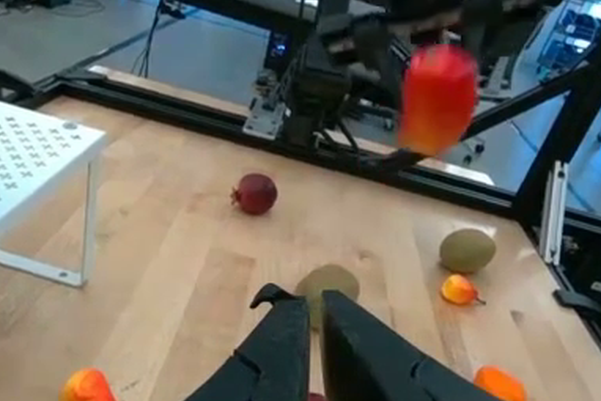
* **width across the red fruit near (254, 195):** 4.7 cm
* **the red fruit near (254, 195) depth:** 58.2 cm
